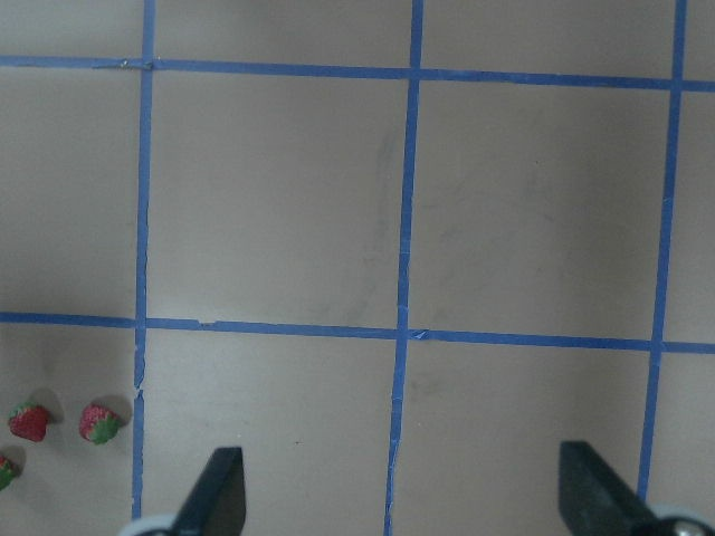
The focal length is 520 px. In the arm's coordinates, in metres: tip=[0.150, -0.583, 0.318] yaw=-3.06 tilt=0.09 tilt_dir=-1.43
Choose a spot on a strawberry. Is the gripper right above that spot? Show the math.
Strawberry: at (28, 419)
Where the gripper would land: (378, 326)
Error right in the image ≈ -0.317 m
Error up in the image ≈ -0.073 m
Image right, in the arm's axes = (cos(yaw), sin(yaw)) = (cos(-3.06), sin(-3.06)) = (-0.997, -0.082)
Image up, in the arm's axes = (-sin(yaw), cos(yaw)) = (0.082, -0.997)
Move = error right * image right + error up * image up = -0.317 * (-0.997, -0.082) + (-0.073) * (0.082, -0.997) = (0.310, 0.099) m
Target = tip + move = (0.150, -0.583) + (0.310, 0.099) = (0.460, -0.484) m
Distance to move = sqrt(0.310^2 + 0.099^2) = 0.325 m
Lined up (within 0.02 m)? 0.325 >= 0.02, so no
